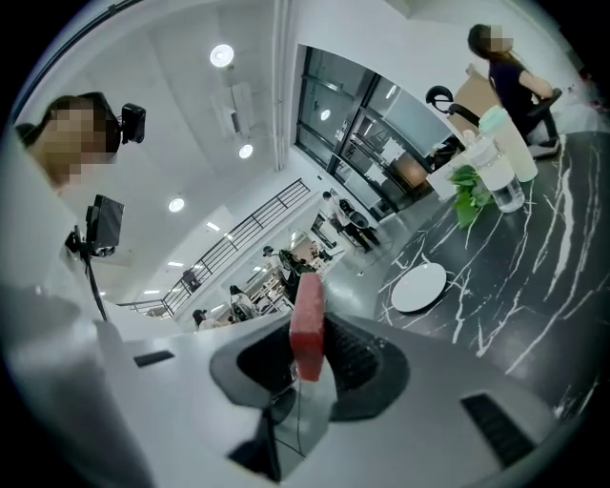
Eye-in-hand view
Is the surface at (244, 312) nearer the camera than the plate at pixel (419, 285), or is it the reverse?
the plate at pixel (419, 285)
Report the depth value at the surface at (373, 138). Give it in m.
2.810 meters
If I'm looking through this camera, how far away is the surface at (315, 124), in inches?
146.9 inches
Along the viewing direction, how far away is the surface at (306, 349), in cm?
7.7 centimeters
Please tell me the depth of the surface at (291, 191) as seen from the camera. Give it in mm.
5648 millimeters
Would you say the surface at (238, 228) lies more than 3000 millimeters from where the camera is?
yes
